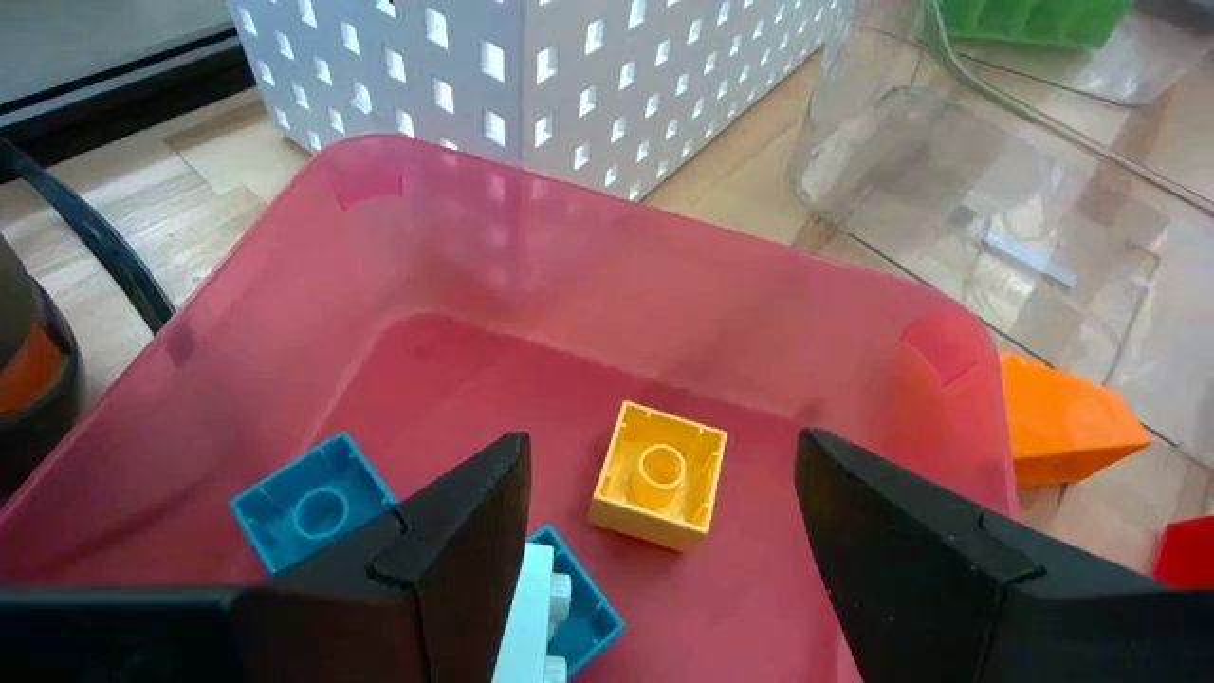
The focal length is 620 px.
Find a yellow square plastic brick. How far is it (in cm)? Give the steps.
Position in the image: (655, 490)
Edge pixels: (642, 537), (680, 418)
Span in pixels = √((680 - 642)² + (537 - 418)²) = 125 px
Real span ≈ 3.5 cm
Depth = focal length × real span / span in pixels = 620 × 3.5 / 125 = 17.4 cm
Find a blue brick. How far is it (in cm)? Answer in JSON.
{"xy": [327, 494], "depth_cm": 15.7}
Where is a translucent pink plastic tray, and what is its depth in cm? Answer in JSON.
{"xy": [448, 302], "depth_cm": 21.6}
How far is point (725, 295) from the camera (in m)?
0.18
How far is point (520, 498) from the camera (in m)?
0.10
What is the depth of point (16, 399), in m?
0.14
